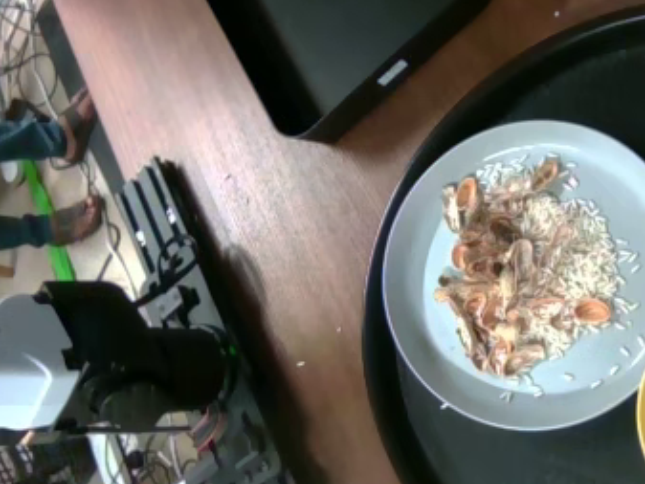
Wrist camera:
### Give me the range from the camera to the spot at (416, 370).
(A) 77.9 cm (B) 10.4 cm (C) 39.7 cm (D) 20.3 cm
C

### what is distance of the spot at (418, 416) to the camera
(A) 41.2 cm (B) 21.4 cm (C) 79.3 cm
A

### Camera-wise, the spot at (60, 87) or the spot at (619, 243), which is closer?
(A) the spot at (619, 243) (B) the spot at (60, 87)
A

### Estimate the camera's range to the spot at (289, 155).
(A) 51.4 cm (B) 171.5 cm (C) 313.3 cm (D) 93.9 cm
A

